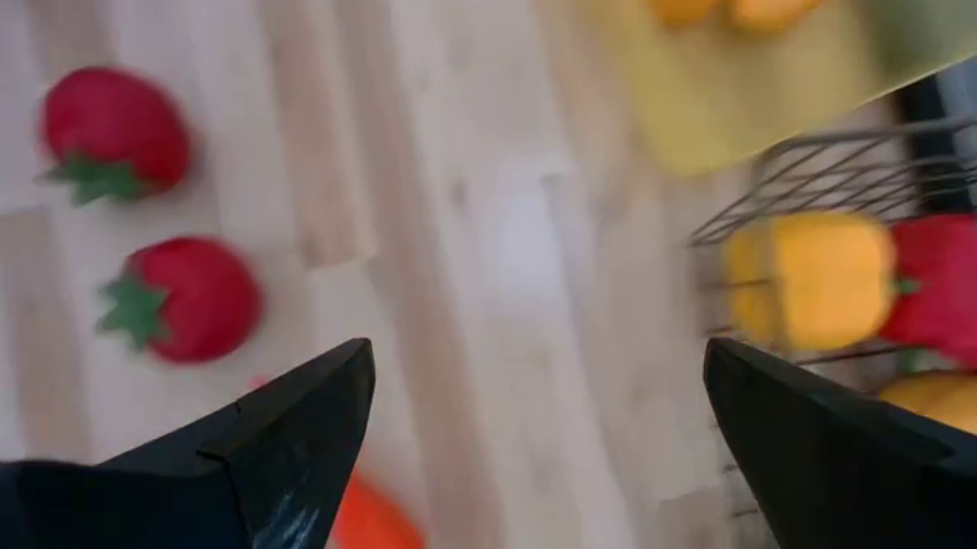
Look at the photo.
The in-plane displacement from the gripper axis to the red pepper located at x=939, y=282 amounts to 220mm right and 36mm down.
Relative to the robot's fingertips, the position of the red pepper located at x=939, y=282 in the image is higher.
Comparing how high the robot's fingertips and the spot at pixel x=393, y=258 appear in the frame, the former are lower.
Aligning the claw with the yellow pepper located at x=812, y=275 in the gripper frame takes 149mm right and 30mm down.
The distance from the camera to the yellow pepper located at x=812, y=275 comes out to 249mm.
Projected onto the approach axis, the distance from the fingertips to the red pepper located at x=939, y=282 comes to 143mm.
